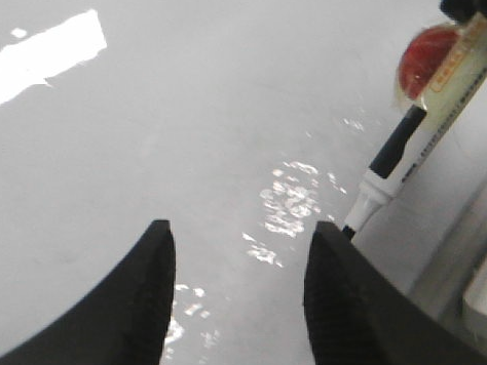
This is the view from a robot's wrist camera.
**Is the gripper lined up with the marker at pixel (481, 45) to within 3.7 centimeters?
Options: No | Yes**
No

**Report the depth value at the marker at pixel (481, 45).
Options: 30.1 centimeters | 17.1 centimeters | 9.7 centimeters**
17.1 centimeters

